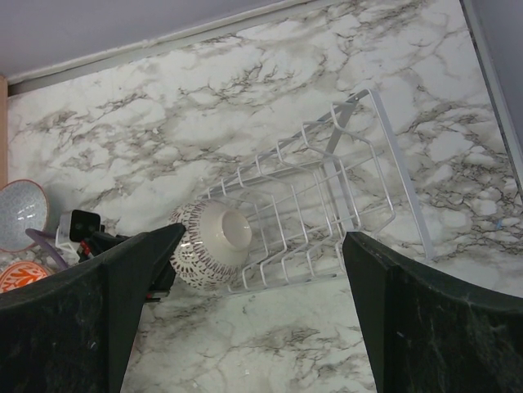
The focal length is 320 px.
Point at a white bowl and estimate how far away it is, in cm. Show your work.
Pixel: (24, 205)
Opposite edges: (24, 180), (24, 250)
Apparent span = 250 - 180 = 70 px
Physical span ≈ 11.3 cm
Depth = focal length × physical span / apparent span = 320 × 11.3 / 70 = 51.7 cm
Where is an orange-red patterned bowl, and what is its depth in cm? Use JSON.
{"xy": [22, 273], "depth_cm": 51.3}
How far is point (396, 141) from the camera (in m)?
0.466
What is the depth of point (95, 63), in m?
0.600
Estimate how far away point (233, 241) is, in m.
0.356
